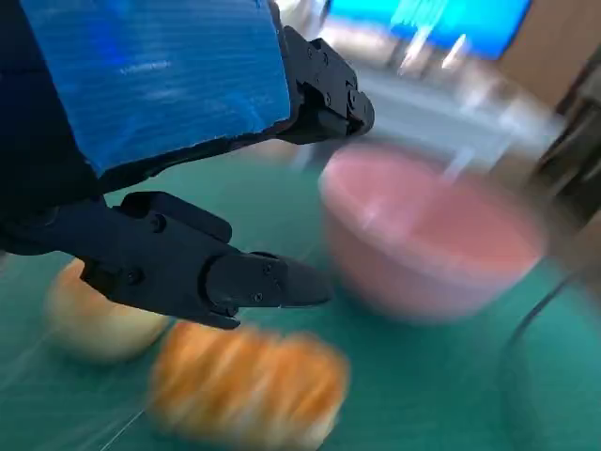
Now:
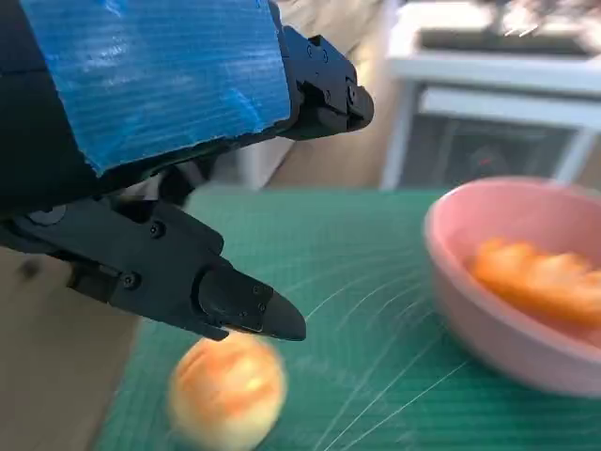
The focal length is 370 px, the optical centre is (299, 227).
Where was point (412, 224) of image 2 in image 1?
[308, 198]
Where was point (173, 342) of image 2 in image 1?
[56, 261]
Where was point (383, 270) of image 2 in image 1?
[278, 228]
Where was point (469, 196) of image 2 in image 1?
[357, 168]
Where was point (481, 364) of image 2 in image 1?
[352, 304]
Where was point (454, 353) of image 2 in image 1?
[331, 295]
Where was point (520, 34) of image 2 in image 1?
[413, 74]
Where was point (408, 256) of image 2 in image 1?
[301, 221]
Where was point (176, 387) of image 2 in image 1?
[60, 283]
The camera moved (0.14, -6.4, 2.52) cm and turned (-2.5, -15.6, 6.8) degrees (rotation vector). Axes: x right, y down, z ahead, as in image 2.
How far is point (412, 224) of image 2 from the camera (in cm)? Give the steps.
In image 1: (308, 198)
Lens distortion: small
With the camera's turn undone = (308, 198) rotated by (2.5, 15.6, -6.8) degrees = (407, 173)
Disparity in y = 173 - 224 = -51 px
Pixels from centre = 173 - 227 = -54 px
Depth = (focal length * move down - pixels from centre * move ahead) / disparity = (370 * (-6.4) - (-54) * 2.52) / (-51) = (-2368 - (-136.08)) / (-51) = -2231.92 / (-51) = 43.8 cm
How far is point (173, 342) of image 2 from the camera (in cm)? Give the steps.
In image 1: (56, 261)
Lens distortion: small
With the camera's turn undone = (56, 261) rotated by (2.5, 15.6, -6.8) degrees = (185, 261)
Disparity in y = 261 - 342 = -81 px
Pixels from centre = 261 - 227 = 34 px
Depth = (focal length * move down - pixels from centre * move ahead) / disparity = (370 * (-6.4) - 34 * 2.52) / (-81) = (-2368 - 85.68) / (-81) = -2453.68 / (-81) = 30.3 cm
